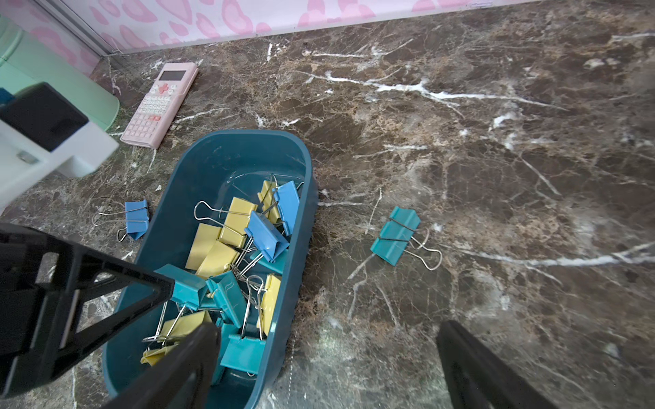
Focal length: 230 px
the blue clip located at (271, 243) width (real): 2.8 centimetres
the blue clip located at (271, 243) distance from viewpoint: 22.7 centimetres
